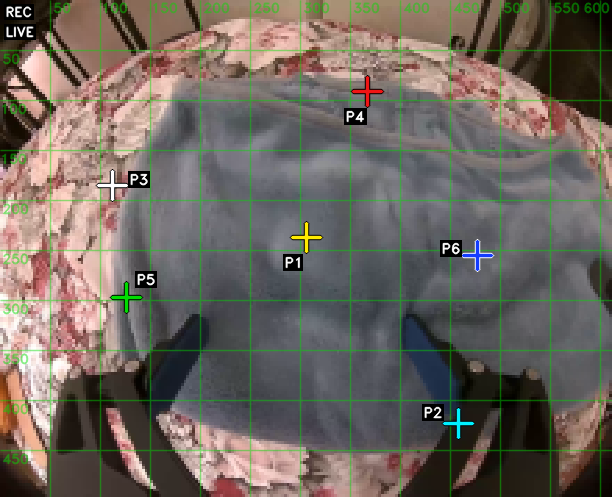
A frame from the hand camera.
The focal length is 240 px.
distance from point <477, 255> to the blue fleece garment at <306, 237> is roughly 3.8 inches
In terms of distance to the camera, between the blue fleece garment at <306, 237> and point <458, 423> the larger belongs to the blue fleece garment at <306, 237>.
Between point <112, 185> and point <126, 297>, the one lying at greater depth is point <112, 185>.
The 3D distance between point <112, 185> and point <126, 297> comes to 4.9 inches.
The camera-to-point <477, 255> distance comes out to 4.1 inches.
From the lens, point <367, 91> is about 4.8 inches away.
